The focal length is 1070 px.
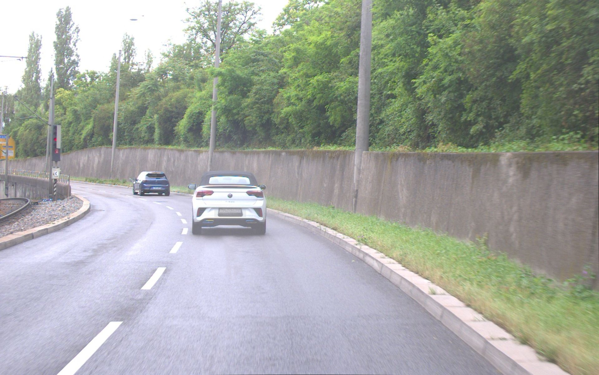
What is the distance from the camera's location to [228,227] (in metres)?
24.1

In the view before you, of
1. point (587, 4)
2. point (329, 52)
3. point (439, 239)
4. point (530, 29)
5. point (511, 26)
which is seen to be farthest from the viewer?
point (329, 52)

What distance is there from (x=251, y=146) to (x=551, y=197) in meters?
50.9

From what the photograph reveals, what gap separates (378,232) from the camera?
67.4ft

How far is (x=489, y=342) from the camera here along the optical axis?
28.6 ft

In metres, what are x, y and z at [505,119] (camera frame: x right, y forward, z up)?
(4.38, 22.51, 1.34)

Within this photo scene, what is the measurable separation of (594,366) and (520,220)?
7.48 m

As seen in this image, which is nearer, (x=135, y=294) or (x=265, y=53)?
(x=135, y=294)

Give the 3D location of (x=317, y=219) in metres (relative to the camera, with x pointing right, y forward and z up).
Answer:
(0.55, 29.55, -0.99)

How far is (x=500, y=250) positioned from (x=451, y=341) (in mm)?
5721

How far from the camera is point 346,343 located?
30.6 ft

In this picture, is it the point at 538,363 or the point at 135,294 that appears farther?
the point at 135,294

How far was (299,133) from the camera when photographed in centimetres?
5303

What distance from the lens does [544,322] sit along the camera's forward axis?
8.85 metres

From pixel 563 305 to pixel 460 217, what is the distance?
871 cm

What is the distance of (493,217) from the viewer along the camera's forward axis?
15789 mm

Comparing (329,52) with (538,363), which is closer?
(538,363)

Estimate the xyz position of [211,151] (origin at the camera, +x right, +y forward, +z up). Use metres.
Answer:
(-5.43, 67.29, 2.01)

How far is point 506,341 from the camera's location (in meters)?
8.60

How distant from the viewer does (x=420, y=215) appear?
22.1 m

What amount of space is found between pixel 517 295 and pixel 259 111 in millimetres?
47232

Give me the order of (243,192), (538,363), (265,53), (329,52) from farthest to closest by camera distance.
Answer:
(265,53) → (329,52) → (243,192) → (538,363)

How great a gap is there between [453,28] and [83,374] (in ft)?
60.1
